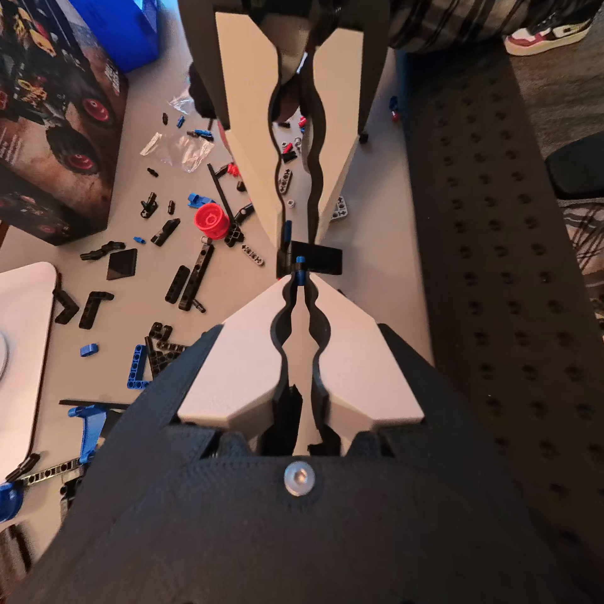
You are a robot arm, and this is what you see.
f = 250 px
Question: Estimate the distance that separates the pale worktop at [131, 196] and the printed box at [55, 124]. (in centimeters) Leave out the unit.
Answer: 8.4

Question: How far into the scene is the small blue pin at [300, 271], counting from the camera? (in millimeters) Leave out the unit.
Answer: 137

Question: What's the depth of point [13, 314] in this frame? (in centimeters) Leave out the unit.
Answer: 28.1

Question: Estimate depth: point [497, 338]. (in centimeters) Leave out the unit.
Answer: 16.9

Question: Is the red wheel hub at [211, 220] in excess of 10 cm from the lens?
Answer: Yes.

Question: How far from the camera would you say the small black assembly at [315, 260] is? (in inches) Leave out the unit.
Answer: 6.0

